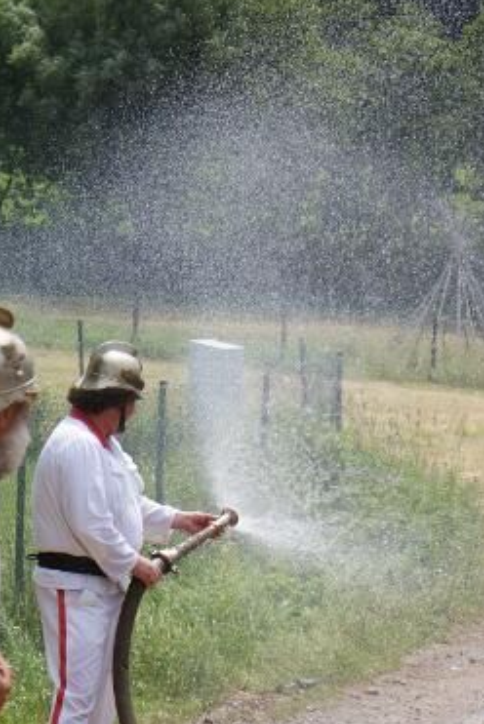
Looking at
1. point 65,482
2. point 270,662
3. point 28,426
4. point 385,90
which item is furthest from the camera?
point 385,90

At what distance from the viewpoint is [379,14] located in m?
55.5

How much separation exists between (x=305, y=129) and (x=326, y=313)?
3877 millimetres

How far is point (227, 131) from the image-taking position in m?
49.1

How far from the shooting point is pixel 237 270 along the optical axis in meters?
49.8

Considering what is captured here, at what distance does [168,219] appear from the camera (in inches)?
1864

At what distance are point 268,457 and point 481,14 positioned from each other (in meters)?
33.5

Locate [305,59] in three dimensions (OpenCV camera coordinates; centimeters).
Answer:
(133, -633, 4615)

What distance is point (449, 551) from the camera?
48.8 feet

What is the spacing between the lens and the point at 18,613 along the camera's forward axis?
36.9ft

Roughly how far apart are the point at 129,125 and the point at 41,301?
7264mm

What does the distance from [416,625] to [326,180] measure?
111ft

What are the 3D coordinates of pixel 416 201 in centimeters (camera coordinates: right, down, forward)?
(371, -340, 4677)

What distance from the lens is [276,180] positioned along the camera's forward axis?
4674 cm

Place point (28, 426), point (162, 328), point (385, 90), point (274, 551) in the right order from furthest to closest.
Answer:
point (385, 90)
point (162, 328)
point (274, 551)
point (28, 426)

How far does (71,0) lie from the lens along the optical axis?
52.6 m

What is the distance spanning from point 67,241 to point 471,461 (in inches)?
1118

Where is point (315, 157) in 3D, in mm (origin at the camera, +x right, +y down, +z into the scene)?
(1563, -4376, 47047)

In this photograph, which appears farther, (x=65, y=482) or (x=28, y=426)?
(x=65, y=482)

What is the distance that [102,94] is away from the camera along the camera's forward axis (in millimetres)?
50713

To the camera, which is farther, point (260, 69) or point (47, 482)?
point (260, 69)

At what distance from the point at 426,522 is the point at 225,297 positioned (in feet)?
109

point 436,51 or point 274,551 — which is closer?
point 274,551
